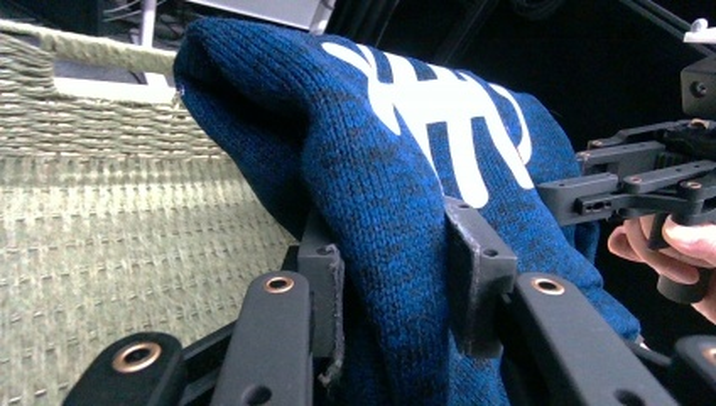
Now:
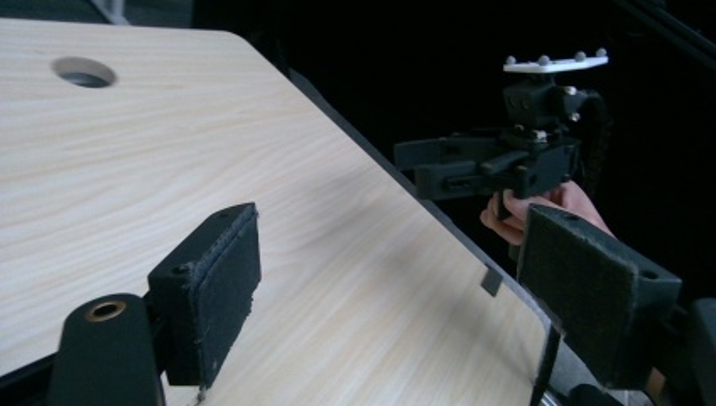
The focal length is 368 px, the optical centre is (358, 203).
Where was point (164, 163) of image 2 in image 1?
hidden
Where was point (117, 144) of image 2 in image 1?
hidden
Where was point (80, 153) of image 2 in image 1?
hidden
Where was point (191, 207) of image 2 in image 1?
hidden
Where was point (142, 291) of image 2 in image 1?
hidden
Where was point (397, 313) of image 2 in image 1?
hidden
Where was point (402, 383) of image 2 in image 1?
hidden
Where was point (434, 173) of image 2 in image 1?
moved
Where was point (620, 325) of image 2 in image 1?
on the gripper
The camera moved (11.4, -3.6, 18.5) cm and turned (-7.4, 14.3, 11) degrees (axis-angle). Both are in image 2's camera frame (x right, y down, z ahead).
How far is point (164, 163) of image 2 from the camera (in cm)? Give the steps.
Same point in image 1: hidden, so can't triangulate
Depth by eye ≈ 32.4 cm
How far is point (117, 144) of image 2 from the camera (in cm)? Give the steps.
Same point in image 1: hidden, so can't triangulate
Depth by eye ≈ 31.3 cm
